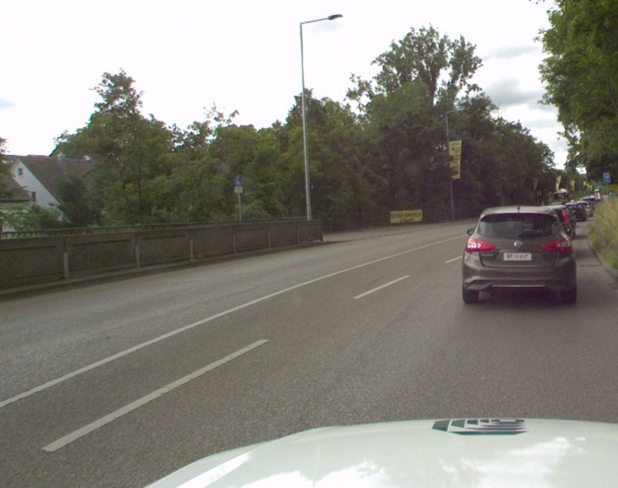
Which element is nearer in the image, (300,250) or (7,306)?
(7,306)

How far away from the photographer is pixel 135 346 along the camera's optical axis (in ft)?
23.2

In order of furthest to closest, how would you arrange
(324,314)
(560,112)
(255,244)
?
(560,112) → (255,244) → (324,314)

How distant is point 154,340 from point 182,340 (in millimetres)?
329

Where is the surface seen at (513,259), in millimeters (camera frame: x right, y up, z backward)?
(2961, -252, -7793)

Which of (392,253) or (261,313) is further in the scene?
(392,253)

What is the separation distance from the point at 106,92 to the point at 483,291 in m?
24.5

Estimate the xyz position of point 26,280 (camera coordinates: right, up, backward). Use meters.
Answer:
(-5.04, -0.63, -12.73)

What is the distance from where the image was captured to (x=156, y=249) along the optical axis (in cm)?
1619

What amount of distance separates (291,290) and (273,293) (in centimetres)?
50

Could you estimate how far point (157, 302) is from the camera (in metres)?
10.7

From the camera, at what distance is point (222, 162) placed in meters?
37.2

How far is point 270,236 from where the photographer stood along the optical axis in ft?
69.8

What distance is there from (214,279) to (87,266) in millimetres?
2628

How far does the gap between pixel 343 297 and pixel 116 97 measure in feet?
73.8

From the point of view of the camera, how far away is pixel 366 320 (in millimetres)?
7818

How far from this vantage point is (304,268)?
1508 cm

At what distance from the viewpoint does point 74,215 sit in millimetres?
35154

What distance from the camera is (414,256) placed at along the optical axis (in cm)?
1701

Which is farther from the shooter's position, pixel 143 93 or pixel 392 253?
pixel 143 93

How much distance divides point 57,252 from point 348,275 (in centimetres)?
584

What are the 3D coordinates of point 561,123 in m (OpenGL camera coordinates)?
(14.19, 6.71, -29.25)

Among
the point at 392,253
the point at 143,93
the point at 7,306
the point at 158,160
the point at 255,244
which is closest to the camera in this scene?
the point at 7,306
